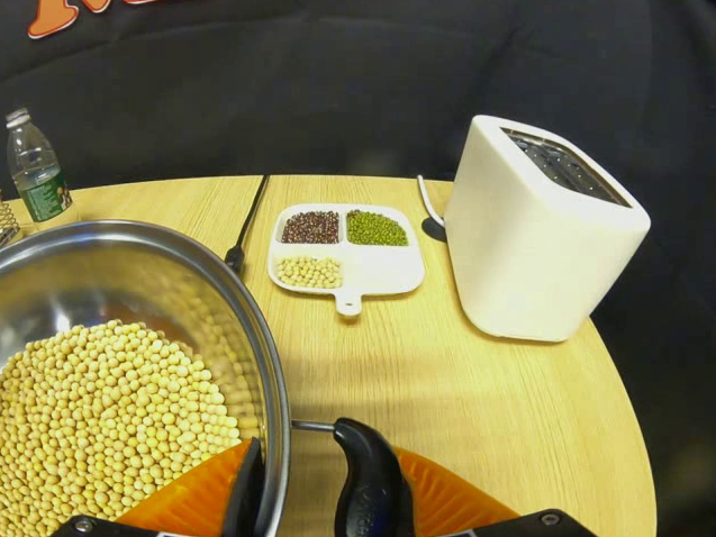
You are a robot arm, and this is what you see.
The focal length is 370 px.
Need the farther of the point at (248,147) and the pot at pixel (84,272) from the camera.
The point at (248,147).
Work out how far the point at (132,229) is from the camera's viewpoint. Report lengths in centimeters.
18 centimeters.
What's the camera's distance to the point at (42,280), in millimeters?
174 millimeters.
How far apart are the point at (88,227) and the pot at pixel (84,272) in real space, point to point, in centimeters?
4 centimeters.
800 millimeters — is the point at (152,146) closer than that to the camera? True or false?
True.
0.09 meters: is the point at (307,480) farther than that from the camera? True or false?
True.
